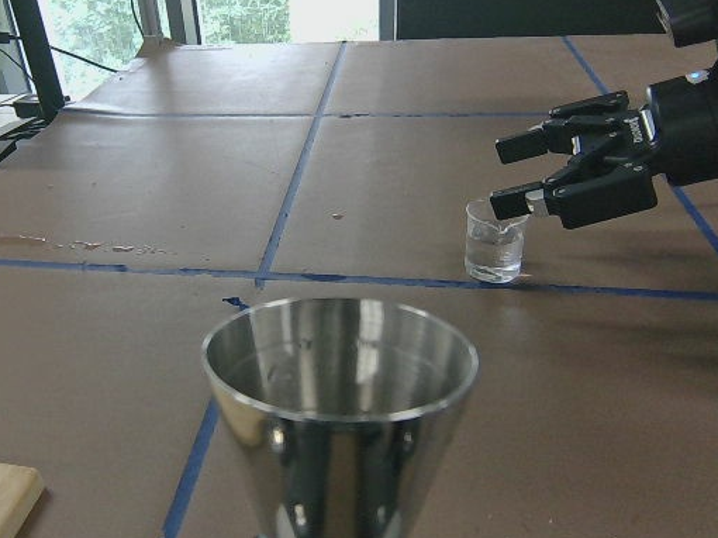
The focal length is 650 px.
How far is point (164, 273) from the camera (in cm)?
60.2
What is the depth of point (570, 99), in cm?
91.4
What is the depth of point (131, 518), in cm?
37.9
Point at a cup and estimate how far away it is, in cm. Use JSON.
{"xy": [493, 259], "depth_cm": 54.9}
